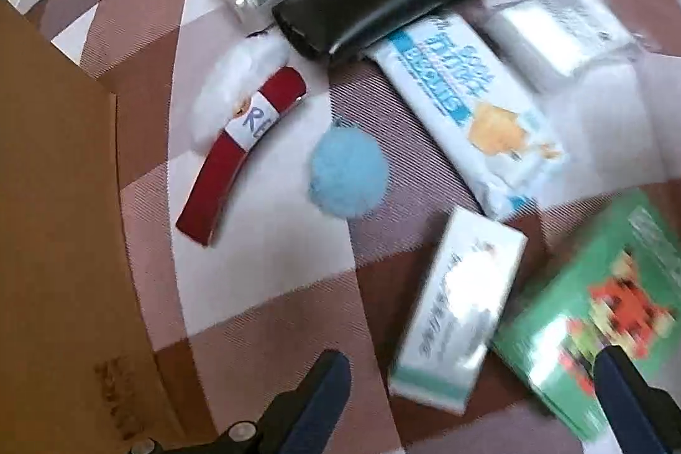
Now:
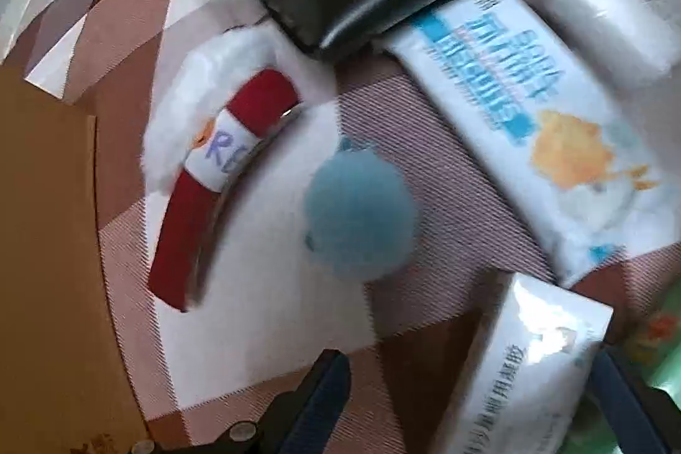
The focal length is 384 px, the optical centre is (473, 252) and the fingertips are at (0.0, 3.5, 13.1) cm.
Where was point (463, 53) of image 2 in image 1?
[422, 62]
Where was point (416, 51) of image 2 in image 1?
[390, 58]
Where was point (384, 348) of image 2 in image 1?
[361, 270]
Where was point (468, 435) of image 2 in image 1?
[423, 325]
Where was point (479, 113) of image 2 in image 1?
[433, 104]
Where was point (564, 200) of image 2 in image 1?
[490, 163]
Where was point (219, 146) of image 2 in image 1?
[253, 118]
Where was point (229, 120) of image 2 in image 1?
[262, 100]
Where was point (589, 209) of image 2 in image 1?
[508, 170]
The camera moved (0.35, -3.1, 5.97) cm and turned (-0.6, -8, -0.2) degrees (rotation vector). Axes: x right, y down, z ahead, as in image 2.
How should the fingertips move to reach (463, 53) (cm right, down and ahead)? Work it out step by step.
Match in image 1: (422, 62)
Lens distortion: too large to triangulate
Depth: about 14.3 cm
Right of the camera: about -0.4 cm
Down from the camera: about -8.2 cm
From the fingertips = (right, down, depth) - fingertips = (-0.4, -8.2, 14.3) - (0.0, 3.5, 13.1) = (-0.4, -11.7, 1.2) cm
Is that point where the fingertips would close? no
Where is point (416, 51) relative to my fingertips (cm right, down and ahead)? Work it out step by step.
Match in image 1: (390, 58)
Lens distortion: too large to triangulate
Depth: about 14.0 cm
Right of the camera: about -2.3 cm
Down from the camera: about -8.2 cm
From the fingertips = (right, down, depth) - fingertips = (-2.3, -8.2, 14.0) - (0.0, 3.5, 13.1) = (-2.3, -11.7, 0.9) cm
Is that point where the fingertips would close? no
